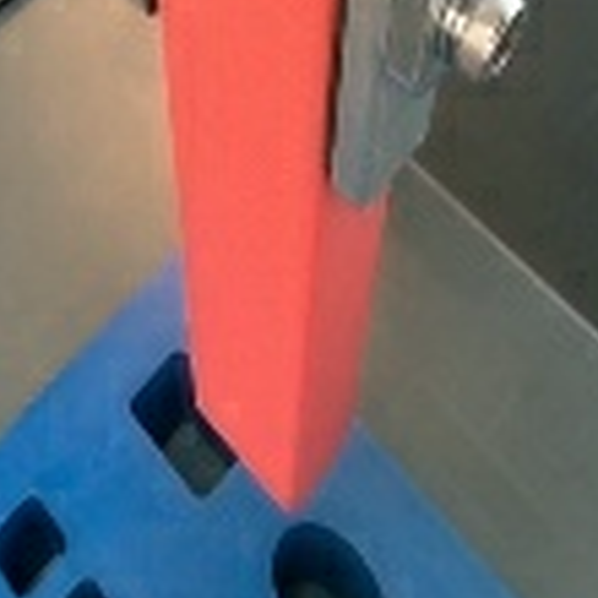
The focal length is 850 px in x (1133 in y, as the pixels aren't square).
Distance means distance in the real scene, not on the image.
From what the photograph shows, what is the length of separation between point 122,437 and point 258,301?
162 mm

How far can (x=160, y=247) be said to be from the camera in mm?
414

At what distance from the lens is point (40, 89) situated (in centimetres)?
45.2

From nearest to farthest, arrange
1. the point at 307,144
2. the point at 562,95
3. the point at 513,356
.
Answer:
the point at 307,144 → the point at 562,95 → the point at 513,356

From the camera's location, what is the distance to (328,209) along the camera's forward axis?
5.79 inches

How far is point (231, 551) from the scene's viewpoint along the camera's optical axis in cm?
30.5

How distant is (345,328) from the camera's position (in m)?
0.187

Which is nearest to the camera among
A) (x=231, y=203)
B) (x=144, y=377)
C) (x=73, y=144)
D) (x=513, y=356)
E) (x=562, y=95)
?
(x=231, y=203)

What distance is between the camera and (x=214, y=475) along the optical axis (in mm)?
366

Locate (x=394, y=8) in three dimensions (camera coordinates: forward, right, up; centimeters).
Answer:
(10.7, 1.2, 2.8)

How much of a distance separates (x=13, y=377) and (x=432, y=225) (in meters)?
0.208

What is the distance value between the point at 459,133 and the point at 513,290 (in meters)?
0.062

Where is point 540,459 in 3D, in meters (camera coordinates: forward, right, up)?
(0.378, 0.103, -0.051)

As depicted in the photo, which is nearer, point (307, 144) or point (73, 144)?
point (307, 144)

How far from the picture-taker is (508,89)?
39.1 centimetres

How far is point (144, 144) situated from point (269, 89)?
32.1cm

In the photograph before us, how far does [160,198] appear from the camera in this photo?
1.399ft

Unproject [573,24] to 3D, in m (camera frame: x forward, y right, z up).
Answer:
(0.359, 0.114, 0.086)

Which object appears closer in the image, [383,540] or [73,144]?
[383,540]

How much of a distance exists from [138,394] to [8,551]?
65 millimetres

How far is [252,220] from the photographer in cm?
15.8

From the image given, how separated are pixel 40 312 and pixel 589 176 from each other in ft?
0.833

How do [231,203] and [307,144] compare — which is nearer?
[307,144]
